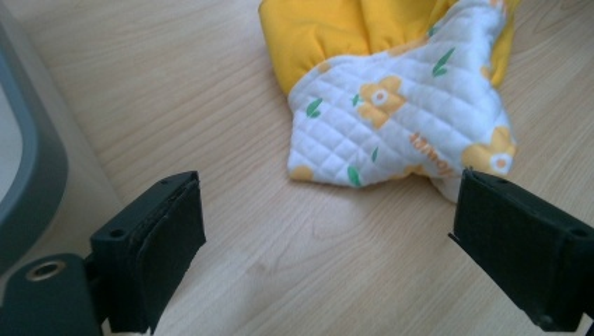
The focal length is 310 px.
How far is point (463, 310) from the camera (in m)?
0.156
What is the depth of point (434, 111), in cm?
13.8
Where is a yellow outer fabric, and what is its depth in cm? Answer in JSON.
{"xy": [315, 30], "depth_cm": 19.3}
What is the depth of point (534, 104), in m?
0.222
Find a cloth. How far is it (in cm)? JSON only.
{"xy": [390, 66], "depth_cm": 17.6}
